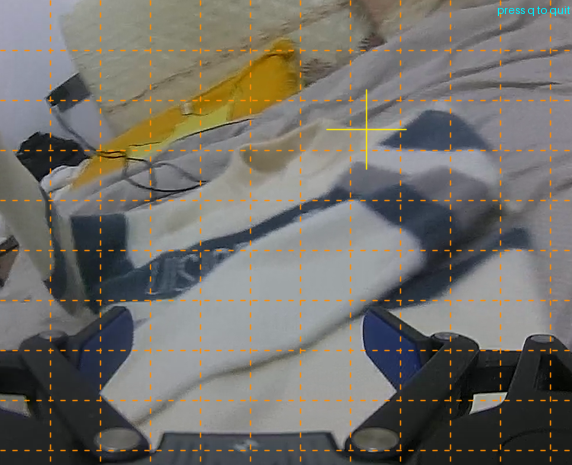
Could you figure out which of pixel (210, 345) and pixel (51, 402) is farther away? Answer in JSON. {"estimate": "pixel (210, 345)"}
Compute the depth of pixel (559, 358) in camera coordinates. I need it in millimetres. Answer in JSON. {"estimate_mm": 78}
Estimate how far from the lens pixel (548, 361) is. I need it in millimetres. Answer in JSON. {"estimate_mm": 80}
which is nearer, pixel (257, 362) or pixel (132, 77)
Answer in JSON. {"estimate": "pixel (257, 362)"}
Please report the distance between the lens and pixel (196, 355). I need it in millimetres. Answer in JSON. {"estimate_mm": 345}
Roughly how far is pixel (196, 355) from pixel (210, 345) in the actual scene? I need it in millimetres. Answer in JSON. {"estimate_mm": 15}
